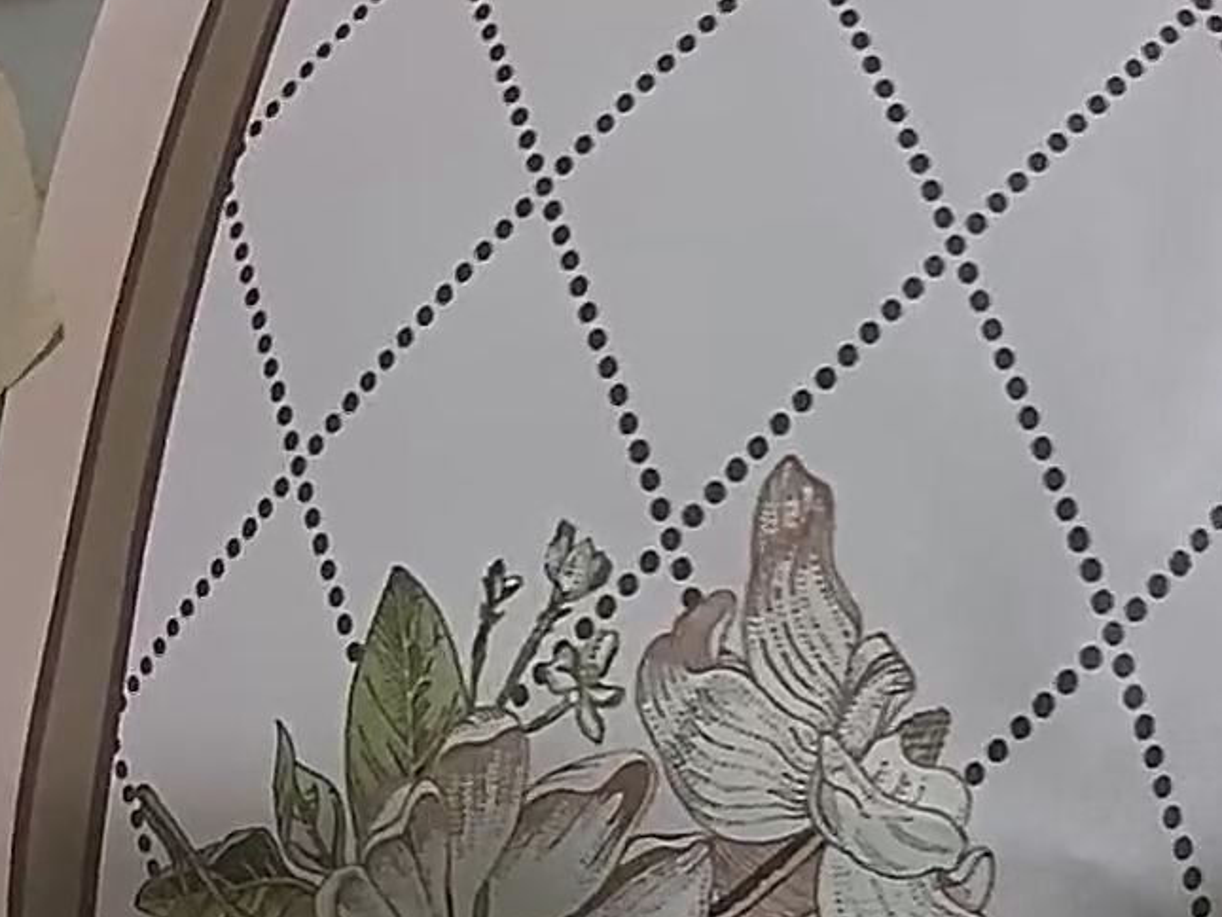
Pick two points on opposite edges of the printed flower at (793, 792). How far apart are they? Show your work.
True size ≈ 3.8 cm
Edges: (707, 827), (940, 735)
Size in the image = √((940 - 707)² + (827 - 735)²) = 251 px
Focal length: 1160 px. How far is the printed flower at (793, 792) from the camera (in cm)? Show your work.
Distance from the camera = focal length · true size / size in the image = 1160 · 3.8 / 251 = 17.6 cm
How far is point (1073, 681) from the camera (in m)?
0.165
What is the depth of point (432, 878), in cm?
18.6
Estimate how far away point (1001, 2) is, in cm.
16.6
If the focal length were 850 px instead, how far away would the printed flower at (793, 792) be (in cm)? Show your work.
Distance from the camera = focal length · true size / size in the image = 850 · 3.8 / 251 = 12.9 cm
